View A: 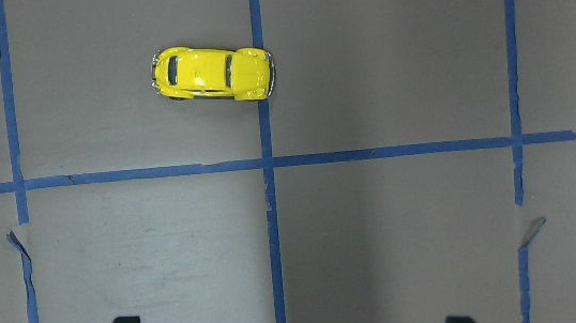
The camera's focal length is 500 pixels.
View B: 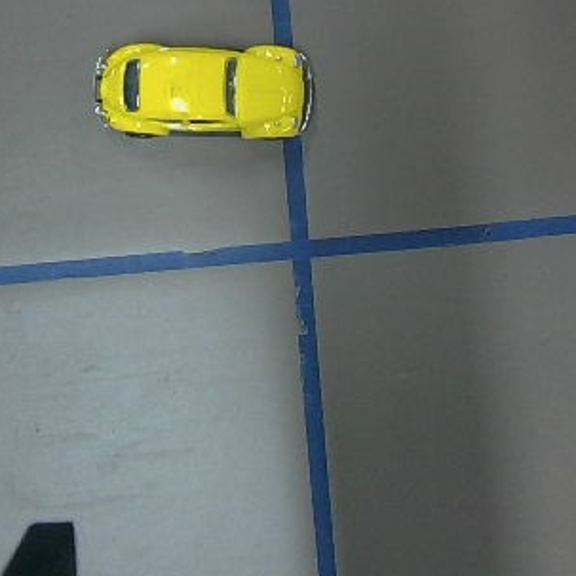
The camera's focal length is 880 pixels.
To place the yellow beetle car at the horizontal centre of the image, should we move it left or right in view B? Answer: right
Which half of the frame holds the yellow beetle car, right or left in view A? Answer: left
